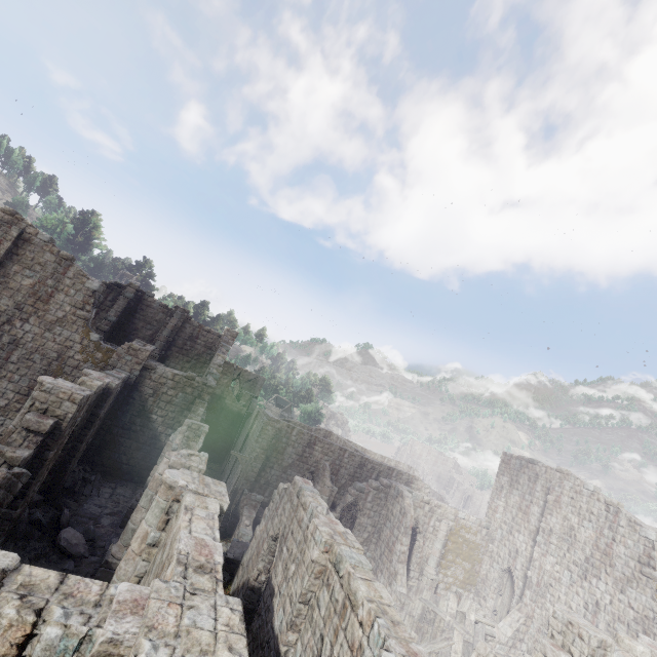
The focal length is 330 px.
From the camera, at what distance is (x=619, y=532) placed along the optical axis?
64.5ft

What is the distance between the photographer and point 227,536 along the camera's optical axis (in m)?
21.0

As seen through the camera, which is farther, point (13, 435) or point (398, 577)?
point (398, 577)

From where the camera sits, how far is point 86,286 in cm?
2048

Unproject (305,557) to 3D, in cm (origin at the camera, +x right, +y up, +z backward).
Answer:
(-66, -656, -940)

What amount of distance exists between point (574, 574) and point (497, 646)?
658cm

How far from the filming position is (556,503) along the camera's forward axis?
911 inches

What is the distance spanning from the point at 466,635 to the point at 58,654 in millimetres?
21592

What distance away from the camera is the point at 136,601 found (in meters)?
3.95

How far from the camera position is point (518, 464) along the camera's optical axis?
27.5 meters

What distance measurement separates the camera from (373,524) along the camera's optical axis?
24172mm

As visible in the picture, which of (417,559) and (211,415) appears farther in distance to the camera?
(211,415)

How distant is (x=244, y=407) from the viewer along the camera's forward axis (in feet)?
128

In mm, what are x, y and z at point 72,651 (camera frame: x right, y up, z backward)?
(-2606, -3284, -3342)

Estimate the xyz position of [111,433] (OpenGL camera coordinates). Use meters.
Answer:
(-13.52, -6.55, -20.45)

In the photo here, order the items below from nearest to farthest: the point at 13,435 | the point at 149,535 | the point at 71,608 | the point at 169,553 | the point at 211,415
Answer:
the point at 71,608 < the point at 169,553 < the point at 149,535 < the point at 13,435 < the point at 211,415

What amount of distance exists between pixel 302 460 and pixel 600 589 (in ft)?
66.0

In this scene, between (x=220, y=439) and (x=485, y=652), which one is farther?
(x=220, y=439)

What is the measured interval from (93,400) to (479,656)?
17784 mm

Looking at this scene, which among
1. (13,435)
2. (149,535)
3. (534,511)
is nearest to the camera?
(149,535)

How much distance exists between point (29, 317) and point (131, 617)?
2235 cm

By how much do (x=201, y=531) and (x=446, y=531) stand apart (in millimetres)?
24996

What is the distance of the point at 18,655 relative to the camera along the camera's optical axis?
10.5ft
